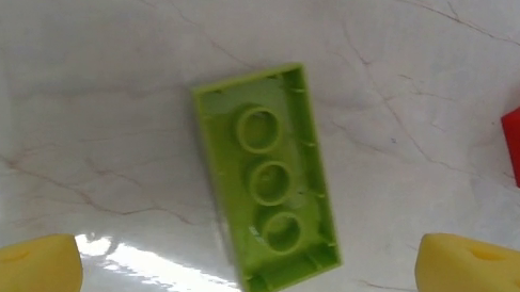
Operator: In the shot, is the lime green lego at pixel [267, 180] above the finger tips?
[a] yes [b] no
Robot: a
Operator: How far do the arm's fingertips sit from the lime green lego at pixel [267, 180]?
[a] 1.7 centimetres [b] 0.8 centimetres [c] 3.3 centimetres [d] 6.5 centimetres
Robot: c
